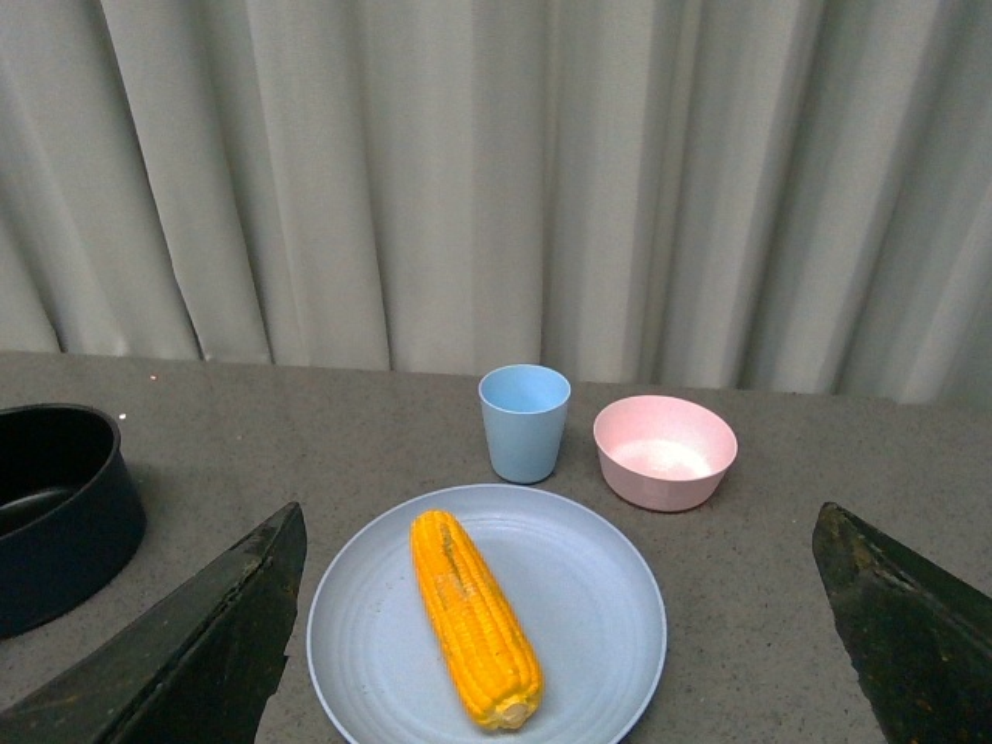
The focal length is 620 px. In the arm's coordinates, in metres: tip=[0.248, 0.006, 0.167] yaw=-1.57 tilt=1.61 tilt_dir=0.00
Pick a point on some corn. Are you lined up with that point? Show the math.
Corn: pixel (490, 659)
Spot straight below the gripper: below the image
Error right in the image ≈ -0.018 m
Error up in the image ≈ 0.147 m
Image right, in the arm's axes = (cos(yaw), sin(yaw)) = (cos(-1.57), sin(-1.57)) = (0.001, -1.000)
Image up, in the arm's axes = (-sin(yaw), cos(yaw)) = (1.000, 0.001)
Move = error right × image right + error up × image up = -0.018 × (0.001, -1.000) + 0.147 × (1.000, 0.001) = (0.147, 0.018) m
Goal = tip + move = (0.248, 0.006) + (0.147, 0.018) = (0.395, 0.024) m
Distance to move = √(0.147² + 0.018²) = 0.148 m
Lined up (within 0.02 m)? 0.148 ≥ 0.02, so no
